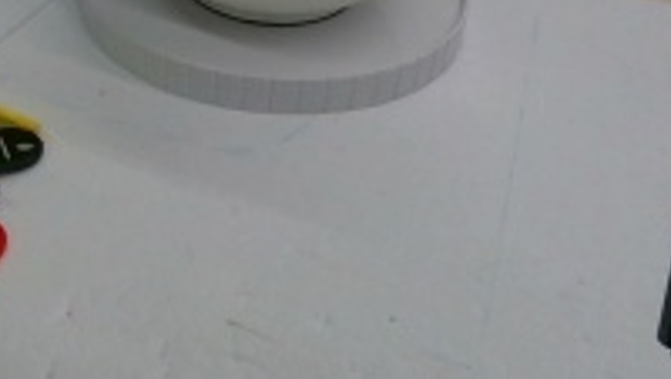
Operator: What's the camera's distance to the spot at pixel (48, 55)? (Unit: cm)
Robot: Maybe 27.2 cm.
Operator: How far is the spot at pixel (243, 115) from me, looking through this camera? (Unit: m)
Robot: Roughly 0.261 m.
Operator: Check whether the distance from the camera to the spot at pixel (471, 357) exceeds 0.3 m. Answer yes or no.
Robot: no
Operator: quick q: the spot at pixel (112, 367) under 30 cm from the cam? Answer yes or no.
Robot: yes
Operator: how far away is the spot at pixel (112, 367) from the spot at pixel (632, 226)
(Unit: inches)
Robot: I'd say 6.6 in.
